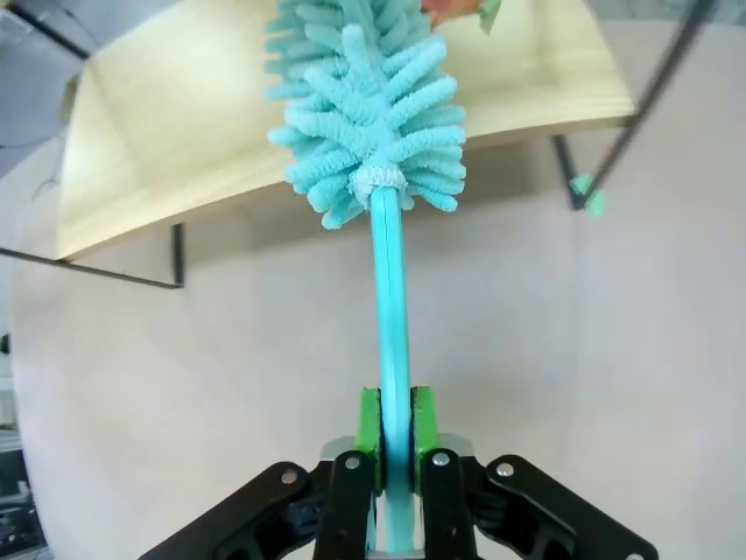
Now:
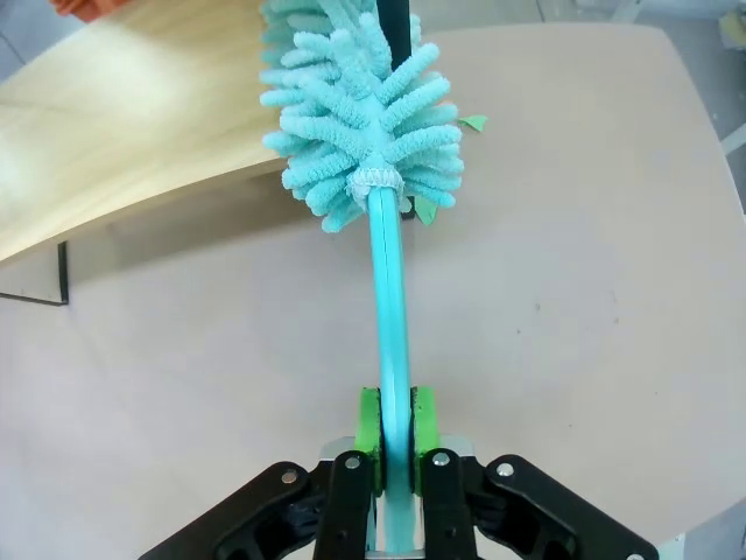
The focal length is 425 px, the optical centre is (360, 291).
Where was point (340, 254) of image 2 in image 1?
[505, 236]
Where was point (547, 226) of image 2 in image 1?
[707, 217]
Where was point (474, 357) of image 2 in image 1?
[641, 351]
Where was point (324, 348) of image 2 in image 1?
[486, 338]
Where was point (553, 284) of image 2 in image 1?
[713, 276]
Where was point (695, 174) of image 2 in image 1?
out of view
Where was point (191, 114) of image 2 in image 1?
hidden
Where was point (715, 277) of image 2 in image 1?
out of view
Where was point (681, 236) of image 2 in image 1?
out of view
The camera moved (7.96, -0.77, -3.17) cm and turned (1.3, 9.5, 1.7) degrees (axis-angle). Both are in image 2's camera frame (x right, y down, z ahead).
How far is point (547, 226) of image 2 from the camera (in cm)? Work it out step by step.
In image 1: (707, 217)
Lens distortion: too large to triangulate
Depth by eye ≈ 35.2 cm
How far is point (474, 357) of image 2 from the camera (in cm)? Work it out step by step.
In image 1: (641, 351)
Lens distortion: too large to triangulate
Depth by eye ≈ 35.4 cm
